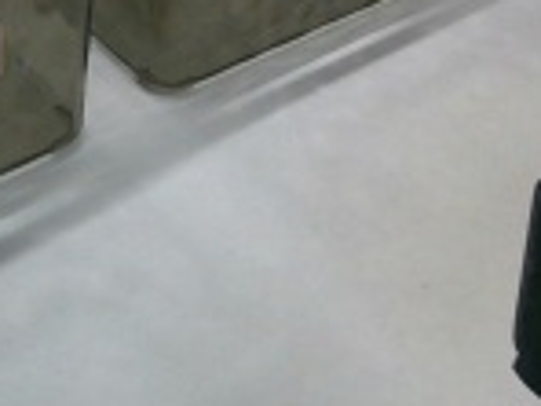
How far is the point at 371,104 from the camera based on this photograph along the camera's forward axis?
10.58 inches

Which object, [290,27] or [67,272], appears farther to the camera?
[290,27]

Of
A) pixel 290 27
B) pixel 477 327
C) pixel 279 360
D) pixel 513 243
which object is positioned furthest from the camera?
pixel 290 27

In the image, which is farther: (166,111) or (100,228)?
(166,111)

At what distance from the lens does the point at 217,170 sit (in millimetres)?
232

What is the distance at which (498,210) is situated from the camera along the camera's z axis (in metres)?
0.245

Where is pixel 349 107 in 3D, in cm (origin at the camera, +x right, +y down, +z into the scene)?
(2.5, -3.1, 26.5)

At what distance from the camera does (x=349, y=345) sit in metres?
0.200

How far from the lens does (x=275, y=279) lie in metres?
0.208

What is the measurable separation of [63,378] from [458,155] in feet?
0.478

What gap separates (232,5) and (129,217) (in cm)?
7.5

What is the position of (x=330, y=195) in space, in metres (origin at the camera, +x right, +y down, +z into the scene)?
(0.017, -0.002, 0.235)

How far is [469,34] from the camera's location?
1.024 feet

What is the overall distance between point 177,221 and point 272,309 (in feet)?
0.117

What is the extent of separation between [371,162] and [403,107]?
0.033m

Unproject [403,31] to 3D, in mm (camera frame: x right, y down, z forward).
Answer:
(49, -65, 305)

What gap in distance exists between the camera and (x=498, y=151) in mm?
265

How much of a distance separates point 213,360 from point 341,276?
4.5 centimetres

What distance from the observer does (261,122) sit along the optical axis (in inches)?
9.87

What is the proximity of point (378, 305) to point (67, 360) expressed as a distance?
81mm

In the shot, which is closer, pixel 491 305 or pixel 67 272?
pixel 67 272

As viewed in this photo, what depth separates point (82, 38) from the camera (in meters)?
0.200

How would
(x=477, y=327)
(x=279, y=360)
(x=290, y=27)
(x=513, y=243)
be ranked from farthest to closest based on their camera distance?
(x=290, y=27), (x=513, y=243), (x=477, y=327), (x=279, y=360)
